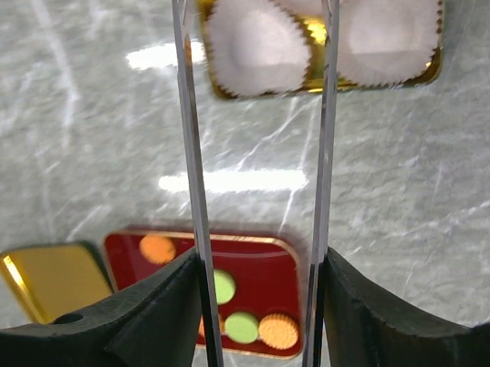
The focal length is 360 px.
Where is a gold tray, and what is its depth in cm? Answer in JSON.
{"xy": [314, 26], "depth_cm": 26.6}
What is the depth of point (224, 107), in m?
0.338
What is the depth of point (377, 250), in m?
0.364
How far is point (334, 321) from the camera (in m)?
0.108
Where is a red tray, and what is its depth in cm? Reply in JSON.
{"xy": [261, 263], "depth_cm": 40.1}
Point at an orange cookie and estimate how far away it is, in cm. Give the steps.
Position in the image: (277, 329)
Edge pixels: (259, 331), (297, 331)
Size in the image = 297 - 259 = 38 px
True size ~ 4.7 cm
Distance = focal length * true size / size in the image = 360 * 4.7 / 38 = 44.5 cm
